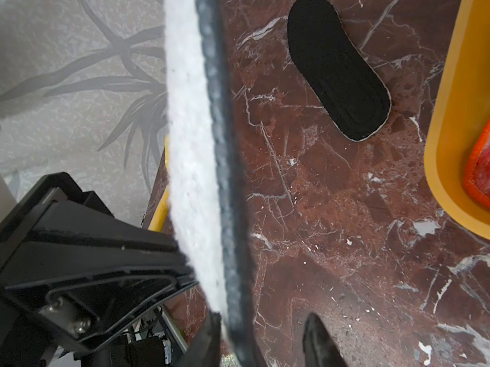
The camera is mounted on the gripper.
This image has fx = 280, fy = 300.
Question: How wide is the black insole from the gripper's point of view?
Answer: Around 2.6 inches.

